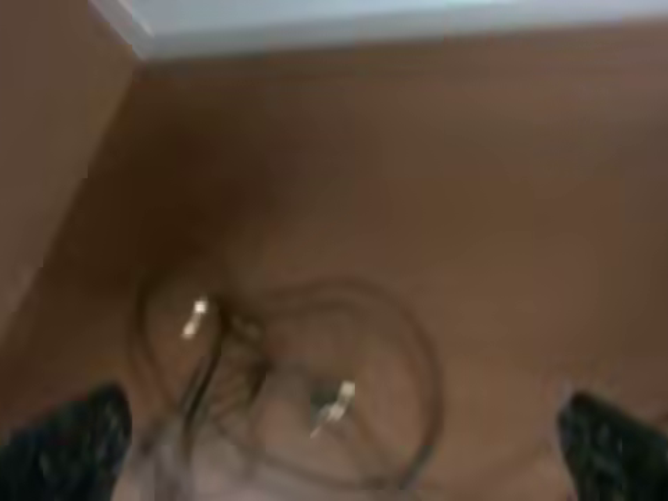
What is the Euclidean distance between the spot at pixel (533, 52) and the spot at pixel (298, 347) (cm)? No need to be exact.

I get 44 centimetres.

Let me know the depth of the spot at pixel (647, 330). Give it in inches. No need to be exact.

I'd estimate 14 inches.

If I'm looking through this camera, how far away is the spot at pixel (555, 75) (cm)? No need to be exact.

51 centimetres from the camera.

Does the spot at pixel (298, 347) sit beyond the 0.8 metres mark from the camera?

no

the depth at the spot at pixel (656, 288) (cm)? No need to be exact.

Estimated at 38 centimetres.

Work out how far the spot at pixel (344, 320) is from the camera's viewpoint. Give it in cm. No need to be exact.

It's 46 centimetres away.

